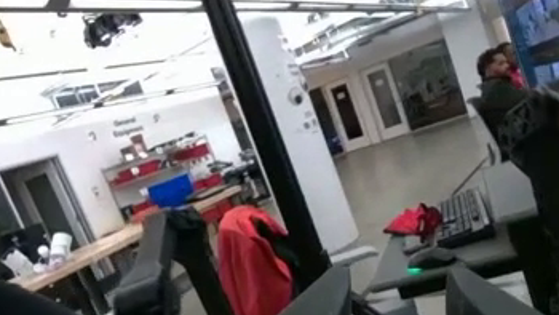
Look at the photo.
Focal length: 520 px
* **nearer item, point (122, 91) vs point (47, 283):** point (47, 283)
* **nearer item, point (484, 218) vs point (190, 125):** point (484, 218)
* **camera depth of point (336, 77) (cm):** 564
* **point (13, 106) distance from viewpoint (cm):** 530
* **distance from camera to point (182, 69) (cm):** 590
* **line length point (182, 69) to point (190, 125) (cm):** 61
